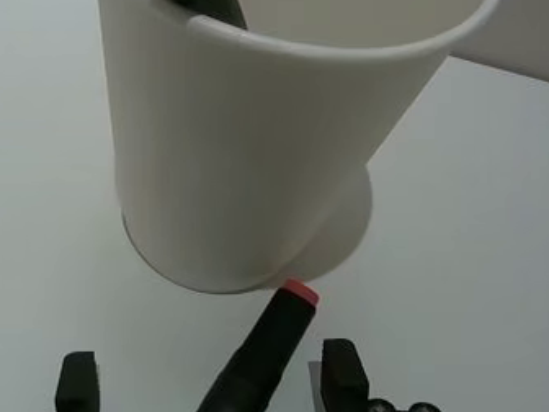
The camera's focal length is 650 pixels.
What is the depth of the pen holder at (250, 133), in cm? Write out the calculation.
True size ≈ 8.4 cm
Edges: (105, 67), (493, 10)
Size in pixels = √((493 − 105)² + (67 − 10)²) = 392 px
Depth = focal length × true size ÷ size in pixels = 650 × 8.4 ÷ 392 = 13.9 cm
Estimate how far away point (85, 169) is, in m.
0.242
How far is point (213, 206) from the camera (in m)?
0.169
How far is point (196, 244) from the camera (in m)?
0.190
